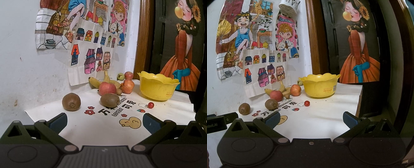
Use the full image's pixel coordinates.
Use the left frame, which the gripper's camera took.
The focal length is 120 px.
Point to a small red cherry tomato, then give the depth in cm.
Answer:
[150,104], 41.1 cm

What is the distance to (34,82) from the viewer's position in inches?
11.97

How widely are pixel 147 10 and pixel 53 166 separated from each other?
38.39 inches

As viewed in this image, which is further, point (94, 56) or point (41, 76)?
point (94, 56)

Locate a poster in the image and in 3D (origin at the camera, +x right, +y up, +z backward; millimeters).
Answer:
[183, 38], at (811, 464, -930)

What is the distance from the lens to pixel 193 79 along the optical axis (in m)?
1.046

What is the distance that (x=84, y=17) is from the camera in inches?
15.93

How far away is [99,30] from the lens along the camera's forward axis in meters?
0.493

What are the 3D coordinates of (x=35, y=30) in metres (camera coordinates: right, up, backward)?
(-0.186, 0.148, -0.259)

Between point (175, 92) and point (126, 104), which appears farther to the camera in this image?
point (175, 92)

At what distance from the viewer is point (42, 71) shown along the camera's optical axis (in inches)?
12.55

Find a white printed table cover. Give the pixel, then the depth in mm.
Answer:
[101, 127], 279 mm

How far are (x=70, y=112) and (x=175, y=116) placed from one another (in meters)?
0.364

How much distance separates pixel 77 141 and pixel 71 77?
253 millimetres

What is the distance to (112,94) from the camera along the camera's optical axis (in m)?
0.387

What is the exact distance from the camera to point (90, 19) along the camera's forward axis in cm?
43.7

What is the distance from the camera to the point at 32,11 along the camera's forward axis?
0.750 ft

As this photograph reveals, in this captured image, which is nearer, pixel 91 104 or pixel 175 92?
pixel 91 104

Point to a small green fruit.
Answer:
(120,76)

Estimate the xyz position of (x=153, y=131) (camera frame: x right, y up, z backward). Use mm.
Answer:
(51, -49, -106)

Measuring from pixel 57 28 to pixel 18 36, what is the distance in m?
0.135

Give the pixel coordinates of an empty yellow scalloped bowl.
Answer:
(158, 84)
